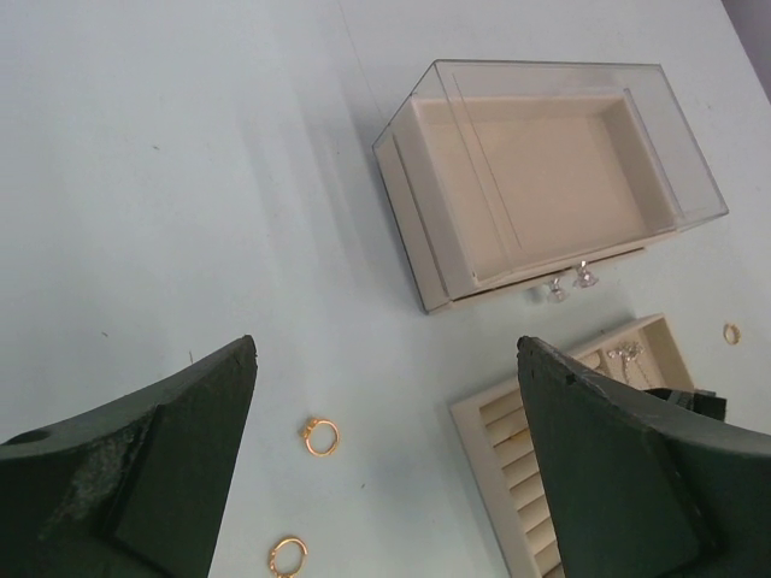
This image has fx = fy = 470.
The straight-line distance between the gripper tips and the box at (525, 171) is 0.271 m.
